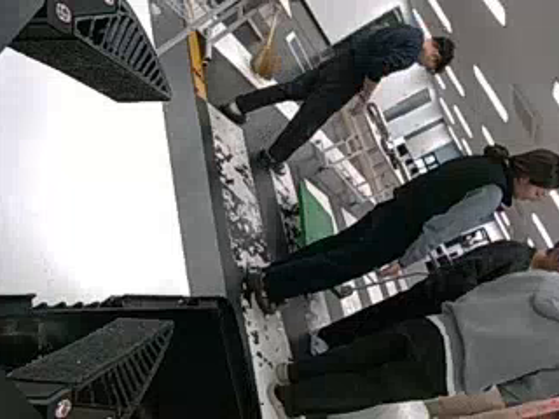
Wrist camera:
How far into the scene is the spot at pixel x=266, y=297, counting from the camera (m)?

2.15

Estimate the camera's range to the spot at pixel x=285, y=309. In m, please.

2.41

which one closer to camera, the spot at pixel x=196, y=163 or the spot at pixel x=317, y=142?

spot at pixel x=196, y=163

